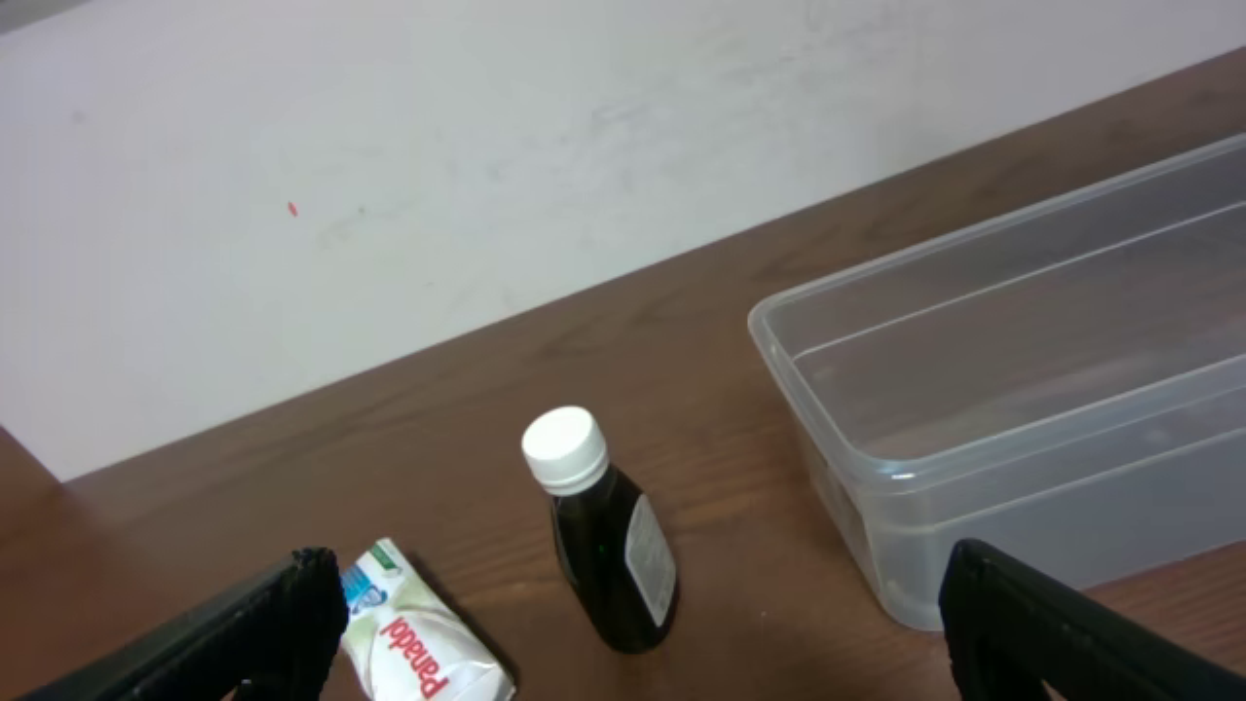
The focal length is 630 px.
If the dark bottle at [612, 546] and the white packet at [417, 653] were accidentally swapped, on which side of the dark bottle at [612, 546] would the white packet at [417, 653] then be, right or left?
Answer: right
If the white packet at [417, 653] gets towed away from the middle of the image, which side goes last, left or right?
Answer: right
If the photo is revealed on screen with a downward wipe, which of the white packet at [417, 653] or the dark bottle at [612, 546] shows up first?
Answer: the dark bottle
Were the photo printed and hung upside down on a wall, which of the white packet at [417, 653] or the white cap at [565, 441] would be seen nearer the floor?
Answer: the white cap
